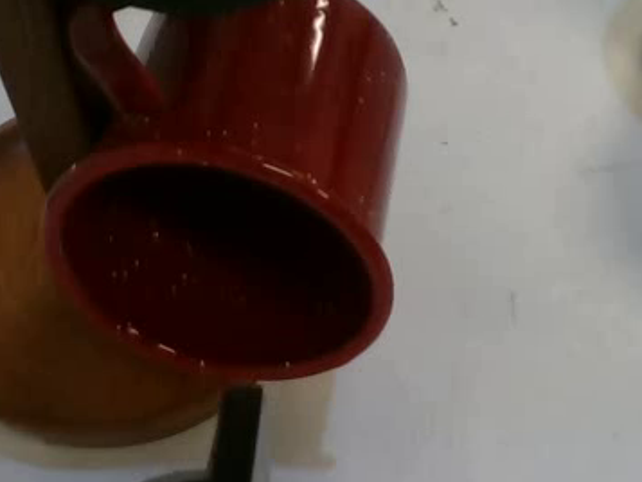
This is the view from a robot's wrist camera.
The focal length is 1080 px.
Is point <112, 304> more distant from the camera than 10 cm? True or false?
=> true
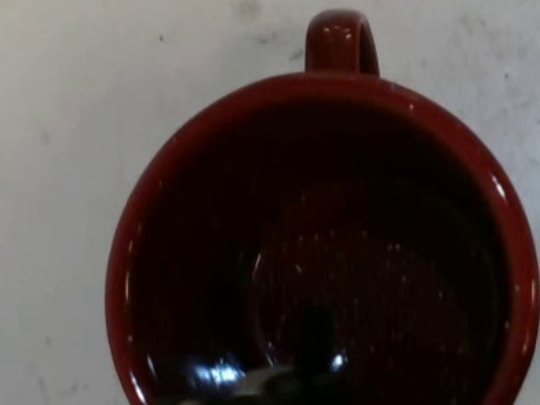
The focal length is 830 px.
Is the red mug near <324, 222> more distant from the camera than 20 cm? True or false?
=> true
